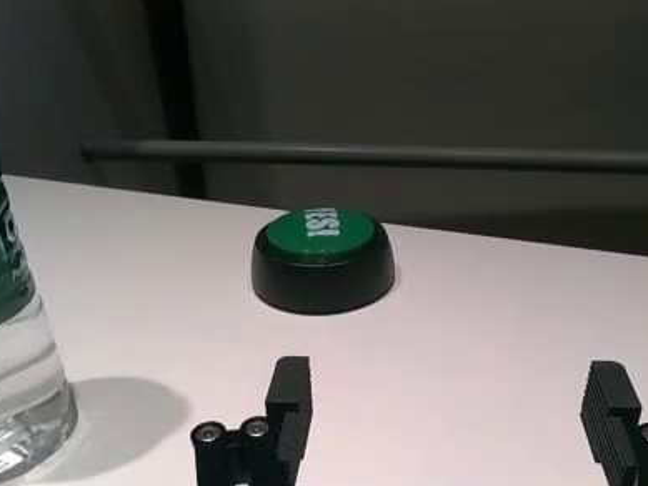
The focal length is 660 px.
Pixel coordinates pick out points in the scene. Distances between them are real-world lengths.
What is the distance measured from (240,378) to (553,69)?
0.61m

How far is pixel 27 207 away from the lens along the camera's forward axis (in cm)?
51.5

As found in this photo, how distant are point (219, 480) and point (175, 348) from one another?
214 millimetres

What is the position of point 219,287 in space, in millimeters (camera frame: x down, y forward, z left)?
(26, 388, 59)

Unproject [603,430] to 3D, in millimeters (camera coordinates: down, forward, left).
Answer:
(43, 142, -64)

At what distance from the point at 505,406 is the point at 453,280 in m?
0.11

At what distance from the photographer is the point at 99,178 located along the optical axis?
0.79m

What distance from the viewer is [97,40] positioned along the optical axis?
782mm

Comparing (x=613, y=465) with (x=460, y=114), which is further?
(x=460, y=114)

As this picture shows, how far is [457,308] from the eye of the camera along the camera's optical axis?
349mm

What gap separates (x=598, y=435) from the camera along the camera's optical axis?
0.14 meters

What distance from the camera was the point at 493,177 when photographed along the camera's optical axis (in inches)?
33.36

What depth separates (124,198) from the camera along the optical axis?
0.52m

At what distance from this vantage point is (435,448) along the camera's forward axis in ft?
0.84

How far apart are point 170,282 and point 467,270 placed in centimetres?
17.5

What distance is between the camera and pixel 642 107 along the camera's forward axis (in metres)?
0.75

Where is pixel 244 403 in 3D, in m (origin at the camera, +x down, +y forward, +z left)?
(0.072, 0.293, 0.035)

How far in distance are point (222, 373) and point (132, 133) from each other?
1.994 feet

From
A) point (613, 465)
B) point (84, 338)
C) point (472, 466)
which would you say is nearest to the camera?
point (613, 465)

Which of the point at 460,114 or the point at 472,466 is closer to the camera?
the point at 472,466

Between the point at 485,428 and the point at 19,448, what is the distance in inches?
7.23

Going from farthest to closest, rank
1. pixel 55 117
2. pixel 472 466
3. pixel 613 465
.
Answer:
pixel 55 117 → pixel 472 466 → pixel 613 465

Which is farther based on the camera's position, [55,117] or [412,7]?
[412,7]
